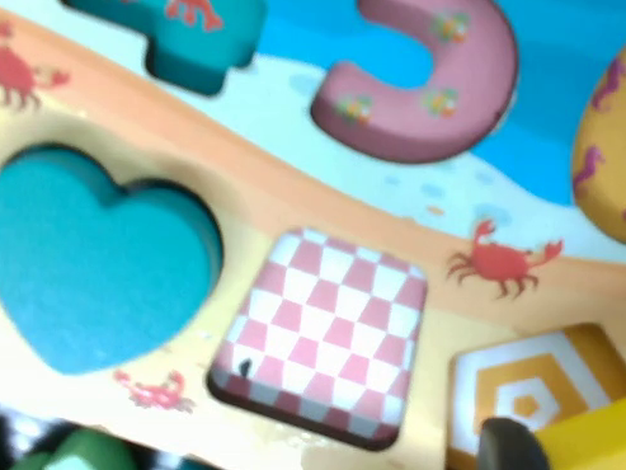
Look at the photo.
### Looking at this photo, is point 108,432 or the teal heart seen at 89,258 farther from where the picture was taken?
Point 108,432

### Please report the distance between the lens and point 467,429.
11.7 cm

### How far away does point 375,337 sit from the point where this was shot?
11.2 cm

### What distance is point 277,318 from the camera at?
11.2 cm

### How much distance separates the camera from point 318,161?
10.1 cm

